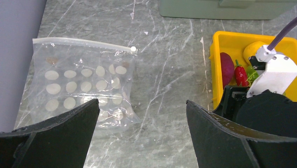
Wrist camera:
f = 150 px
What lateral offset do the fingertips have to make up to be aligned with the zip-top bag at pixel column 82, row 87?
Measured sideways from the fingers, the position of the zip-top bag at pixel column 82, row 87 is 17.5 cm left.
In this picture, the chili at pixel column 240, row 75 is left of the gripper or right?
In this image, the chili at pixel column 240, row 75 sits on the gripper's right.
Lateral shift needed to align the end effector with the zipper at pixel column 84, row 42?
To be in line with the zipper at pixel column 84, row 42, the fingertips should slide 18.6 cm left.
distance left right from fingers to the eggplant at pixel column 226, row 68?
Measured left/right from the fingertips, the eggplant at pixel column 226, row 68 sits 21.7 cm right.
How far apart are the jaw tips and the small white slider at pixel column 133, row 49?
From the end effector fingertips to the small white slider at pixel column 133, row 49 it is 32.7 cm.
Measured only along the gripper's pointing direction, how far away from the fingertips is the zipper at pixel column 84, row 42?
Measured along the approach axis, the fingertips are short of the zipper at pixel column 84, row 42 by 29.7 cm.
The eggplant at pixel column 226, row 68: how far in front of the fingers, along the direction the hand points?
Along the gripper's pointing direction, the eggplant at pixel column 226, row 68 lies ahead of the fingertips by 21.2 cm.
